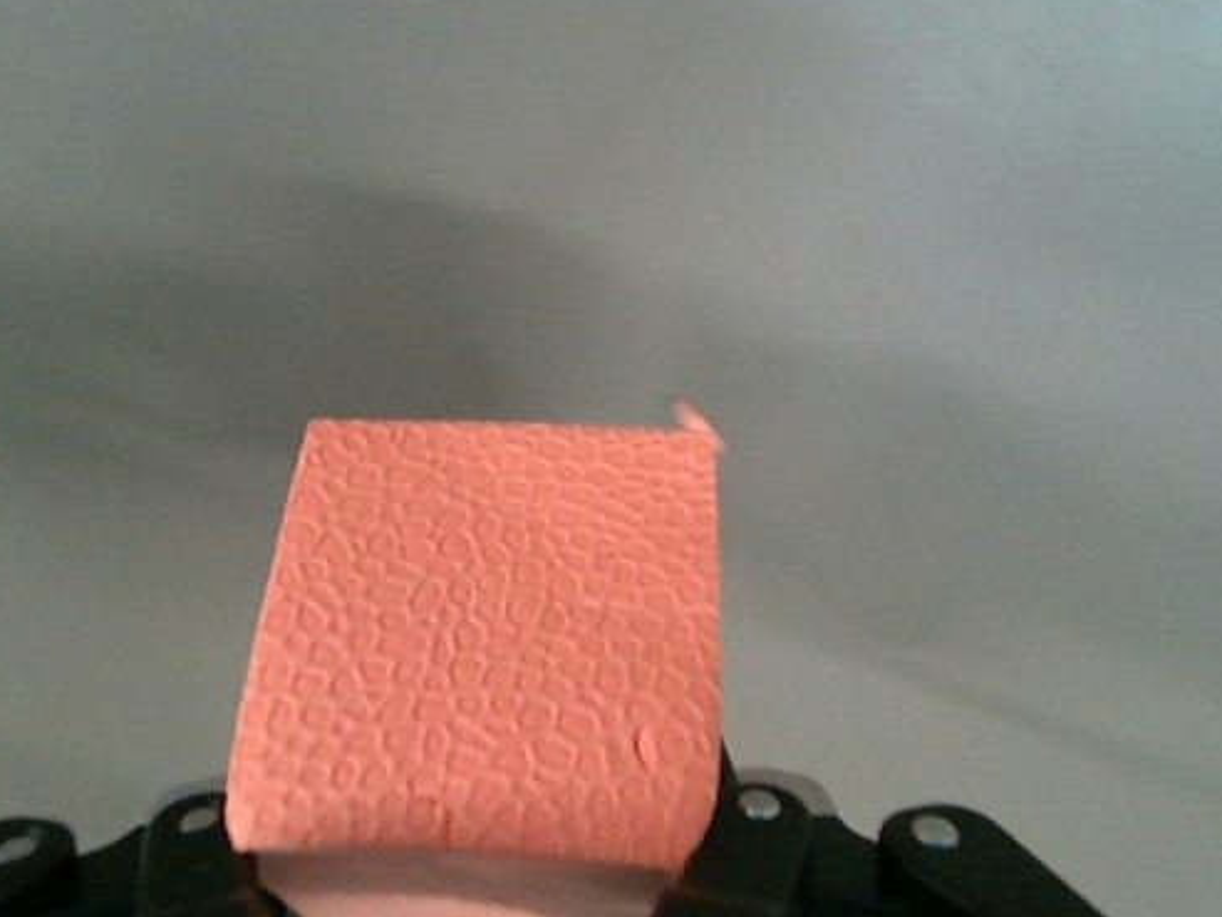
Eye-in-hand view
Operator: is the orange block at [484, 675] thinner than 1 in across
Robot: No
Operator: Find the depth of the orange block at [484, 675]. (in inches)
Robot: ~4.5 in
